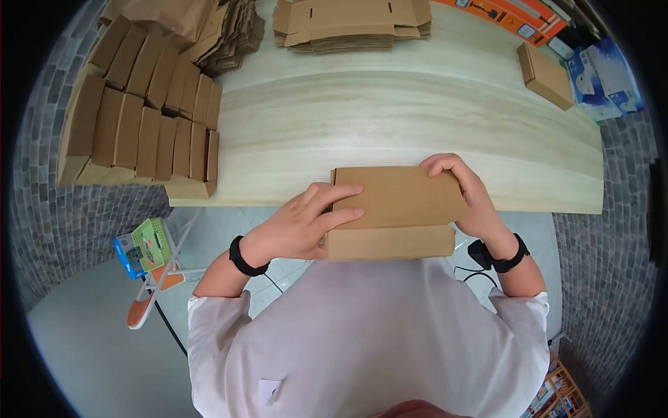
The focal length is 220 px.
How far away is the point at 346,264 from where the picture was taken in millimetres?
300

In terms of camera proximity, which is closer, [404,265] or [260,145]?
[404,265]

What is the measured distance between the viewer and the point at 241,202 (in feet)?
1.278

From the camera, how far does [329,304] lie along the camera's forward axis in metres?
0.218

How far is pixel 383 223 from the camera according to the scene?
9.50 inches

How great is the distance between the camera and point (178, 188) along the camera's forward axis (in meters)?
0.362

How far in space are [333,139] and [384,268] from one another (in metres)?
0.217

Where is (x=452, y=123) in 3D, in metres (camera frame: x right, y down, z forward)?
(0.191, -0.148, 0.297)

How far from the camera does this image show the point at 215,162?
0.373 metres

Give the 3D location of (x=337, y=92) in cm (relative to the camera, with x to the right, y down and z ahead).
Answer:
(0.1, -20.5, 32.5)

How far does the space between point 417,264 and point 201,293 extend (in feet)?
1.175

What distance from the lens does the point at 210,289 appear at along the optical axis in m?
0.306

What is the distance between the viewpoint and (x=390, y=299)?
0.695ft

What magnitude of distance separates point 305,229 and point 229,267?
0.153 m

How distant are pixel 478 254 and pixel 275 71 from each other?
502 millimetres

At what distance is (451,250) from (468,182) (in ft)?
0.314

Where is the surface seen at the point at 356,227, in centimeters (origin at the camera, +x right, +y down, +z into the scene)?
(2.3, 1.7, 24.6)

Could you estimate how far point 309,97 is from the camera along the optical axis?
334 millimetres

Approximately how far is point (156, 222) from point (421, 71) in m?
1.214
